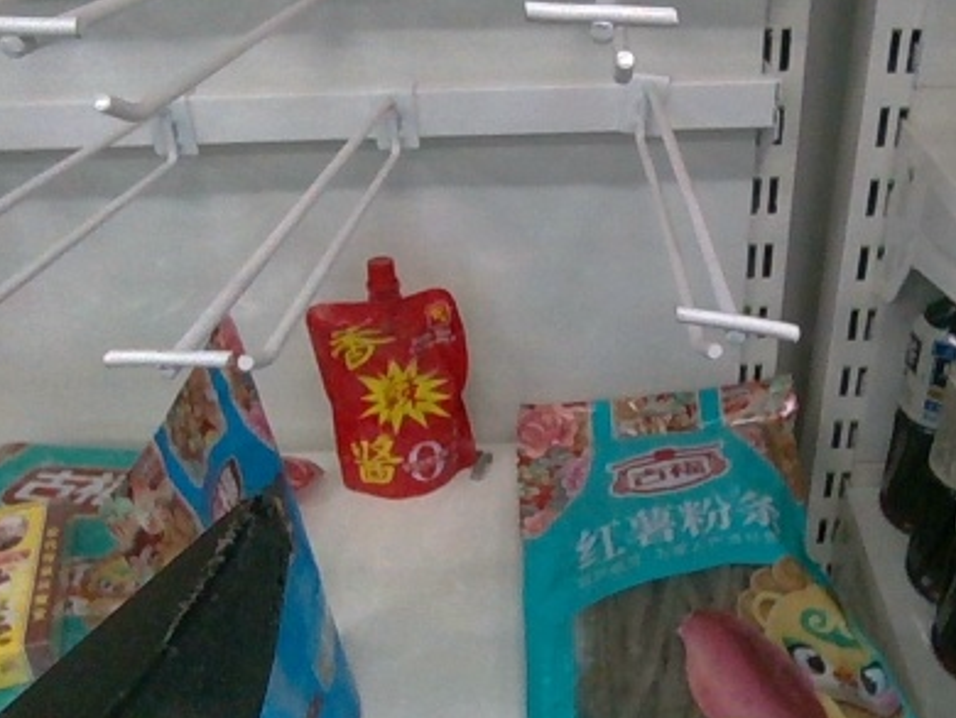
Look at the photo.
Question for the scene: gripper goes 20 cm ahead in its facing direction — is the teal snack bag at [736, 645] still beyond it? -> Yes.
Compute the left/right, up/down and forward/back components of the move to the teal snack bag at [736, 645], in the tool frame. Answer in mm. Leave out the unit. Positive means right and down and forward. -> (65, 326, 267)
